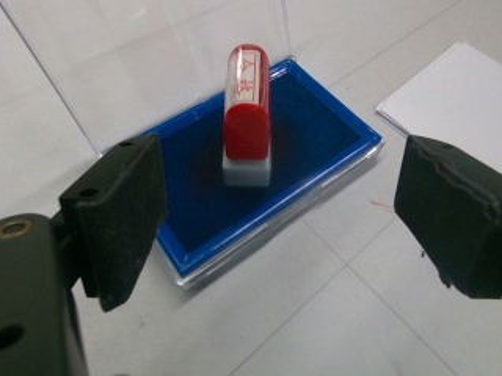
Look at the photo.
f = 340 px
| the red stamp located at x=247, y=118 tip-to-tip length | 0.067 m. |
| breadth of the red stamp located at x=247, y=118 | 0.019 m. |
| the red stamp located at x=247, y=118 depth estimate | 0.140 m. |
